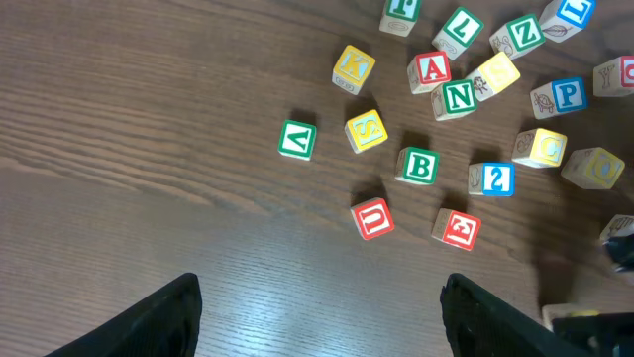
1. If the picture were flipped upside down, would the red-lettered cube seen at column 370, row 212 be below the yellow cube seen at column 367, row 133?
No.
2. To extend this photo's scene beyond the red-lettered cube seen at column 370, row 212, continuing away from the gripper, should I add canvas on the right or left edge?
Right.
